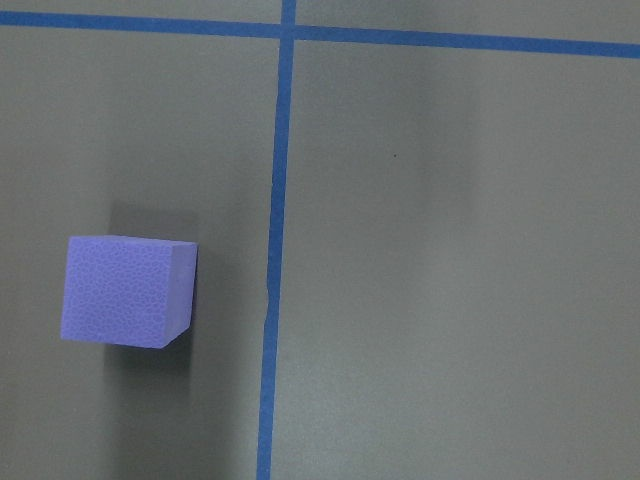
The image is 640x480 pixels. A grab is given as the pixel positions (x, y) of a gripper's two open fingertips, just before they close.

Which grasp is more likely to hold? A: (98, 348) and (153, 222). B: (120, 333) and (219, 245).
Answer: A

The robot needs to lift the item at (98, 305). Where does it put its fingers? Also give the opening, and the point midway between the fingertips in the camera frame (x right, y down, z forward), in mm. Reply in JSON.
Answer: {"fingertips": [[121, 345], [140, 226]], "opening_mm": 78, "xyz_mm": [-122, 31, 297]}

